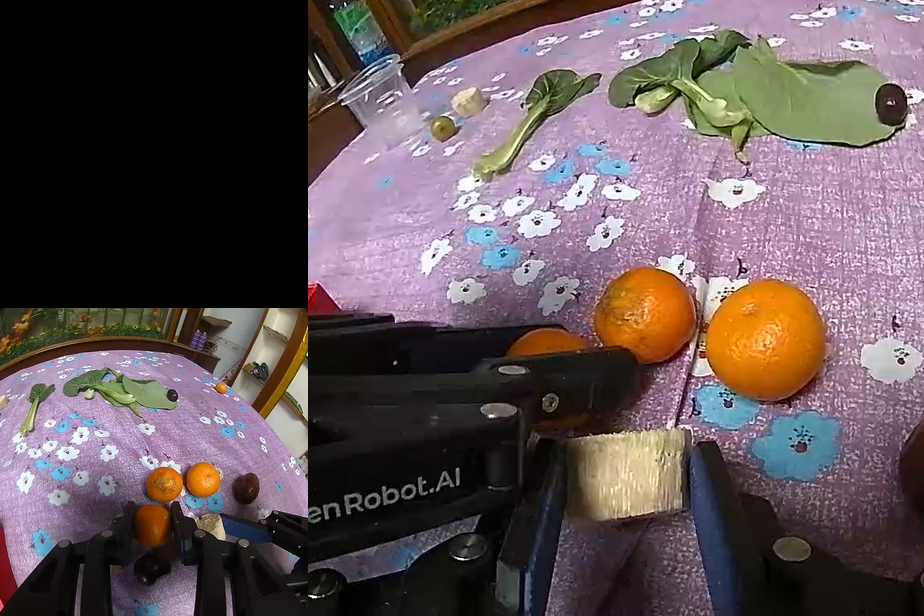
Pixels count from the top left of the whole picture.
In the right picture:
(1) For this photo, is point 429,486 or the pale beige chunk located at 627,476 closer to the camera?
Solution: Point 429,486
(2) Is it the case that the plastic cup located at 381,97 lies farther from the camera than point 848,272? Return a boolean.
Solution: True
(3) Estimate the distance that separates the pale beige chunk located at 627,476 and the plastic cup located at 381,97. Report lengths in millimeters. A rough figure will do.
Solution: 473 mm
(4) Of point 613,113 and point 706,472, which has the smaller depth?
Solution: Point 706,472
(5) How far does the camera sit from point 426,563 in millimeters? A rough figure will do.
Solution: 71 mm
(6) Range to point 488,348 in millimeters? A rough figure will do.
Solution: 160 mm
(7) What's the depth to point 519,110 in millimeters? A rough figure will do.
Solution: 387 mm
